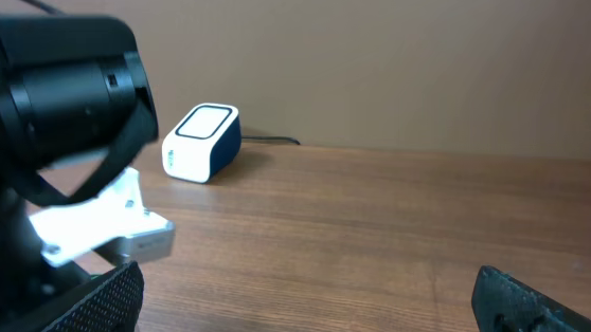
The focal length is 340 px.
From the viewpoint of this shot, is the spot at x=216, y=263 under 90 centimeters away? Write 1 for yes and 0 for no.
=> 1
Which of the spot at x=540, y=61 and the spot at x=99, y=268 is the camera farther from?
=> the spot at x=540, y=61
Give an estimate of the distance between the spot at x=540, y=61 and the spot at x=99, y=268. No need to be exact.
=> 65 centimeters
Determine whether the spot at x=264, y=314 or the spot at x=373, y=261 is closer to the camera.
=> the spot at x=264, y=314
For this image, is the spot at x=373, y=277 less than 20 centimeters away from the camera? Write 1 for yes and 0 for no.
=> 0
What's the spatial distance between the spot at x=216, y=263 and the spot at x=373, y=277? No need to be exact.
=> 16 centimeters
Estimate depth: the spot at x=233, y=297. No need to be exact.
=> 33 centimeters
